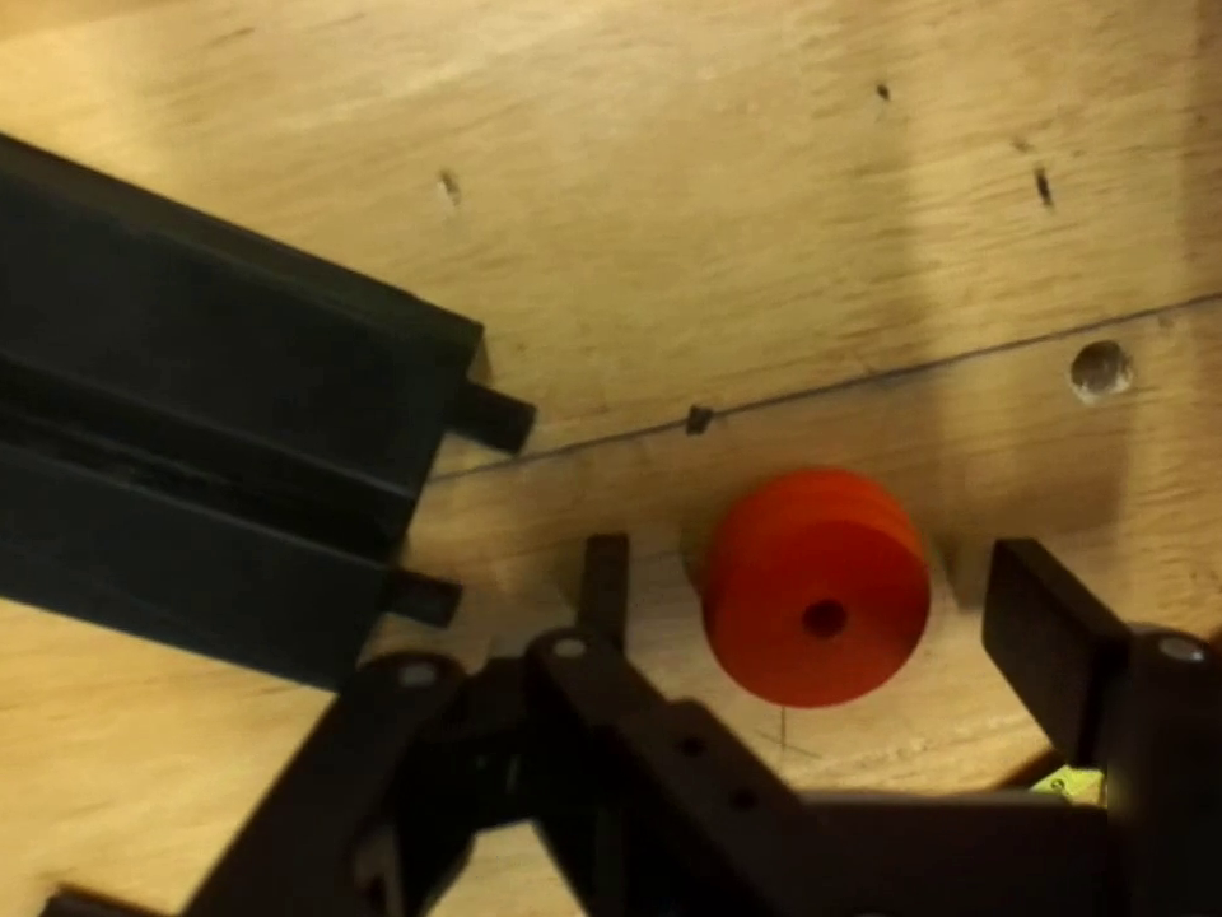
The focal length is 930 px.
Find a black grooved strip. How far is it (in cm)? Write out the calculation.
Pixel: (116, 369)
Opposite edges: (38, 606), (193, 209)
Span in the image = √((193 − 38)² + (606 − 209)²) = 426 px
Actual span ≈ 6.7 cm
Depth = focal length × actual span / span in the image = 930 × 6.7 / 426 = 14.6 cm
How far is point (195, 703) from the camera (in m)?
0.167
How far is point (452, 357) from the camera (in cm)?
13.8
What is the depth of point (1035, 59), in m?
0.136
